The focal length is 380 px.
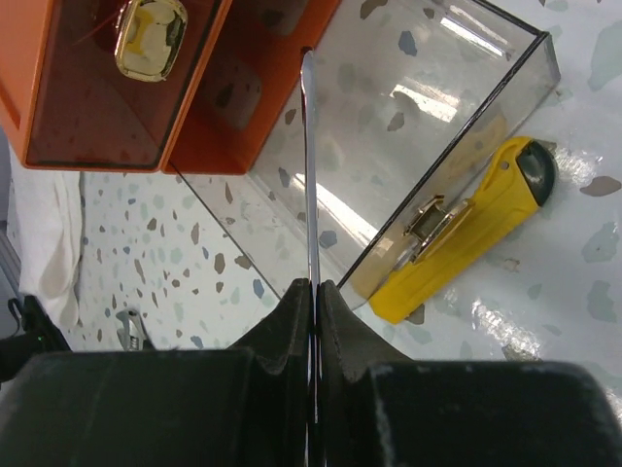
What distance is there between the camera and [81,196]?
0.49 m

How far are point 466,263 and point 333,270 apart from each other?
92 mm

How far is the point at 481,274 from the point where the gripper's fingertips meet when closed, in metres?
0.10

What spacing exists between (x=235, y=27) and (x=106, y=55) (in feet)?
0.47

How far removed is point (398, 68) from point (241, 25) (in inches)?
5.48

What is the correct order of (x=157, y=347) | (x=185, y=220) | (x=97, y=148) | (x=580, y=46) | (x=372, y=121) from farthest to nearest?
(x=157, y=347)
(x=185, y=220)
(x=372, y=121)
(x=97, y=148)
(x=580, y=46)

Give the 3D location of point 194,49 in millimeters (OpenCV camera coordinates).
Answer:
(-64, -98, 196)

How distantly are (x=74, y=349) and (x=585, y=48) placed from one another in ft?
2.18

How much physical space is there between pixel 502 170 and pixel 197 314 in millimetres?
290

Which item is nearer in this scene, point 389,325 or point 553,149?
point 553,149

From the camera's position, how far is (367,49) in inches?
8.95

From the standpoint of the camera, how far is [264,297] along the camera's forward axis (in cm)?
30.2

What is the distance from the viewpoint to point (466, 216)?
0.19 m

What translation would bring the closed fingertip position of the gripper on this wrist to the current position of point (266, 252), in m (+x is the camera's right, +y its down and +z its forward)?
(-0.039, -0.008, 0.146)

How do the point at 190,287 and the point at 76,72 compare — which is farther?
the point at 190,287

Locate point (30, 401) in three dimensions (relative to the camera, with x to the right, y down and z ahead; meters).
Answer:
(-0.024, 0.014, 0.032)

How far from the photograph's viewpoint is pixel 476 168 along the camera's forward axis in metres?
0.19

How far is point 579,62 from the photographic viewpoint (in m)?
0.17

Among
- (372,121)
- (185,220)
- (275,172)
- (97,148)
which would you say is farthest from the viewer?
(185,220)

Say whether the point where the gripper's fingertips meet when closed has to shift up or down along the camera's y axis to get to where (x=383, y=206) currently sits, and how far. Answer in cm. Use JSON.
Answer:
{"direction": "up", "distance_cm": 3.8}

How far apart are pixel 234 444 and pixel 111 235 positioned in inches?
18.96

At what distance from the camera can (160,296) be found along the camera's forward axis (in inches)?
15.61

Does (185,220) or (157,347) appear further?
(157,347)

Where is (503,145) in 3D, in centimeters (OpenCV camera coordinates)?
(8.8, -4.5, 18.1)

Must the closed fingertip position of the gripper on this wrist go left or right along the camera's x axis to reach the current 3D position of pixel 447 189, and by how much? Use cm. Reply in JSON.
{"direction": "right", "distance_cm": 6.5}

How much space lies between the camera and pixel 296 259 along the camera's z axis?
27.8 centimetres

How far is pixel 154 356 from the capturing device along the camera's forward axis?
3.4cm
